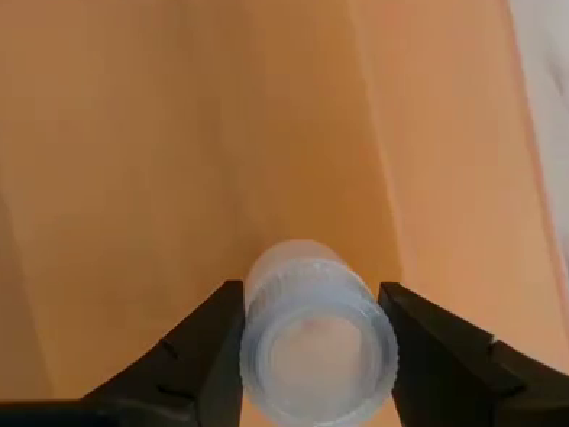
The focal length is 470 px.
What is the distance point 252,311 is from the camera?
91mm

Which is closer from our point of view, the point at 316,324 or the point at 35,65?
the point at 316,324

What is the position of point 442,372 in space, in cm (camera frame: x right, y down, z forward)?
(2.4, 2.5, 7.3)

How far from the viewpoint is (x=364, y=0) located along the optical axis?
15.7 centimetres

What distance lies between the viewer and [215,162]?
15.2cm

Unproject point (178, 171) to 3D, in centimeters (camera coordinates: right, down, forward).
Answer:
(-3.4, -1.4, 15.1)

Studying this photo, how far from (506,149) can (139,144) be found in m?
0.122

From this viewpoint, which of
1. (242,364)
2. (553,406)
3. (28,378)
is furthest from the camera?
(28,378)

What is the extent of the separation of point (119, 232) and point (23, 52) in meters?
0.065

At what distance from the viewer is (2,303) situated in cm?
14.6

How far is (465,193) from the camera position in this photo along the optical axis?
0.159 meters

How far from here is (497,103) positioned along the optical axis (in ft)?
0.527

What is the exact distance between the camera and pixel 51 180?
0.147 m

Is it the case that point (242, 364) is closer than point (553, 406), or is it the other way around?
point (553, 406)

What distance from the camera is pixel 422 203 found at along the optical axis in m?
0.158

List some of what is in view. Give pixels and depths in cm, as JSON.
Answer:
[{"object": "white pill bottle", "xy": [319, 342], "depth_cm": 8.9}]

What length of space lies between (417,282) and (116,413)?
0.441 ft

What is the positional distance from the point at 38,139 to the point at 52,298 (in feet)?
0.167
